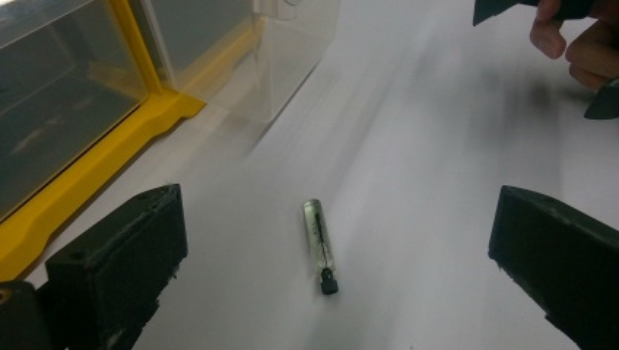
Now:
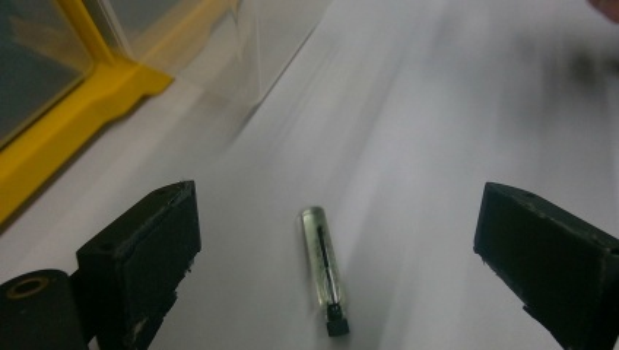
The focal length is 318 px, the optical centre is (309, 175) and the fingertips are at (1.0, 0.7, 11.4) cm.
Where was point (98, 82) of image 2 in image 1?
[150, 106]
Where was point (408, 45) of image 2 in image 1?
[393, 79]
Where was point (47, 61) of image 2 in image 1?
[113, 92]
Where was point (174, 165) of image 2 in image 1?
[203, 171]
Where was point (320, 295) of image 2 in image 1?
[317, 264]
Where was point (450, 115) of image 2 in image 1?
[426, 132]
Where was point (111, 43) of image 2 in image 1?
[162, 77]
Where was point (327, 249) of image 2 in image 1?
[322, 229]
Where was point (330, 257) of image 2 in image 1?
[325, 235]
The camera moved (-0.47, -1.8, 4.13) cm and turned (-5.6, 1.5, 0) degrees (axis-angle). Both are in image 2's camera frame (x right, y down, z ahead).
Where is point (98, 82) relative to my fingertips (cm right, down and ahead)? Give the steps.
In image 1: (150, 106)
Lens distortion: small
Without the rotation = (150, 106) rotated by (5.6, -1.5, 0) degrees = (135, 71)
Disparity in x = 135 - 98 = 37 px
Pixels from centre = 135 - 309 = -174 px
Depth = (focal length * move right - pixels from centre * move ahead) / disparity = (318 * (-0.47) - (-174) * 4.13) / 37 = (-149.46 - (-718.62)) / 37 = 569.16 / 37 = 15.4 cm
Right of the camera = (x - centre x) * depth / focal length = (98 - 309) * 15.4 / 318 = -10.2 cm
Down from the camera = (y - centre y) * depth / focal length = (82 - 175) * 15.4 / 318 = -4.5 cm
From the fingertips = (right, down, depth) - fingertips = (-10.2, -4.5, 15.4) - (1.0, 0.7, 11.4) = (-11.2, -5.2, 4.0) cm
Between the fingers? no
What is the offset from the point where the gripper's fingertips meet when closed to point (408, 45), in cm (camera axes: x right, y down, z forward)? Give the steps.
In image 1: (393, 79)
Lens distortion: small
Without the rotation = (393, 79) rotated by (5.6, -1.5, 0) degrees = (387, 45)
Disparity in x = 387 - 408 = -21 px
Pixels from centre = 387 - 309 = 78 px
Depth = (focal length * move right - pixels from centre * move ahead) / disparity = (318 * (-0.47) - 78 * 4.13) / (-21) = (-149.46 - 322.14) / (-21) = -471.6 / (-21) = 22.5 cm
Right of the camera = (x - centre x) * depth / focal length = (408 - 309) * 22.5 / 318 = 7.0 cm
Down from the camera = (y - centre y) * depth / focal length = (45 - 175) * 22.5 / 318 = -9.2 cm
From the fingertips = (right, down, depth) - fingertips = (7.0, -9.2, 22.5) - (1.0, 0.7, 11.4) = (6.0, -9.9, 11.1) cm
Between the fingers? no
